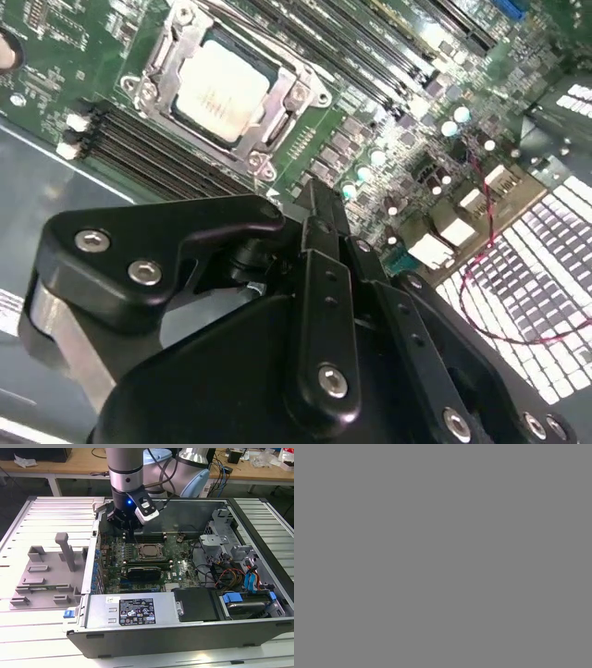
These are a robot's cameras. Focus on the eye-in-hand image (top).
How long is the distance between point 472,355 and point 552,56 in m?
0.175

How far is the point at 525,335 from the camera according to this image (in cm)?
15.7

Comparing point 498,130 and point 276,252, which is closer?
point 276,252

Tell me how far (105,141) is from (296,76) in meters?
0.123

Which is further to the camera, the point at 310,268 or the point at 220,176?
the point at 220,176

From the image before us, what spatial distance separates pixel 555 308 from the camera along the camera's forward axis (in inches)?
5.97

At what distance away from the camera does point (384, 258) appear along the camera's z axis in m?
0.260

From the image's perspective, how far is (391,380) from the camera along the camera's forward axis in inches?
3.07

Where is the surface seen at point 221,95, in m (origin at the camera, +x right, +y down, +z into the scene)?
(-0.041, -0.068, 0.200)

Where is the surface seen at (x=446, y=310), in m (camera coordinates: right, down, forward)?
(0.045, 0.027, 0.108)

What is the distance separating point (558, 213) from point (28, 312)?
21.0 centimetres

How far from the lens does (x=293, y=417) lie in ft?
0.199

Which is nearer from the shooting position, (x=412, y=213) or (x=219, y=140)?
(x=219, y=140)

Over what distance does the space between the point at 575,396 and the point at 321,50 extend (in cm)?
18.6

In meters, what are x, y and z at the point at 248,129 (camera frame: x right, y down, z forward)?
(-0.027, -0.052, 0.210)

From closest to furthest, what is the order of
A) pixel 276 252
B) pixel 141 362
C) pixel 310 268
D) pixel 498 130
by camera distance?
pixel 141 362, pixel 310 268, pixel 276 252, pixel 498 130

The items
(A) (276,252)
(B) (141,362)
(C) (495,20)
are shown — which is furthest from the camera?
(C) (495,20)

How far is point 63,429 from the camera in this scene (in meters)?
0.125

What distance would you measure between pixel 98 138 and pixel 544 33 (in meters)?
0.252

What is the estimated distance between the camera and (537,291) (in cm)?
16.3

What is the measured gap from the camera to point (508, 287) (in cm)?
17.7

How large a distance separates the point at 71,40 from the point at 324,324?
0.215 m

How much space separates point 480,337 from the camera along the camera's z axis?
0.101 meters
